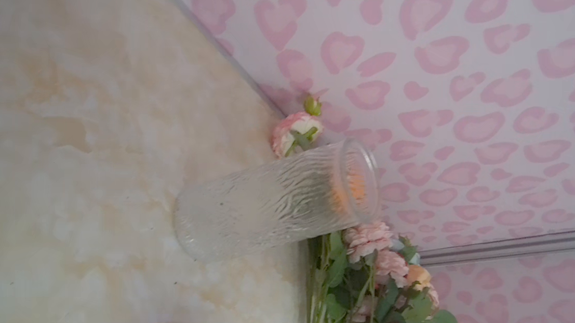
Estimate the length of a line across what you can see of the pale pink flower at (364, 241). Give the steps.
Actual size ≈ 7.0 cm
Opposite edges: (347, 246), (392, 234)
Size in pixels = √((392 − 347)² + (246 − 234)²) = 47 px
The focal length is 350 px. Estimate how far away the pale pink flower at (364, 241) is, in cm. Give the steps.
Depth = focal length × actual size / size in pixels = 350 × 7.0 / 47 = 52.1 cm
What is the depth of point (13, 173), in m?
0.27
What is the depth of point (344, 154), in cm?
25.9
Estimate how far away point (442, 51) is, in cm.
47.3
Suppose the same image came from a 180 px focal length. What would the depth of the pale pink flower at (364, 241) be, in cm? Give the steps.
Depth = focal length × actual size / size in pixels = 180 × 7.0 / 47 = 26.8 cm
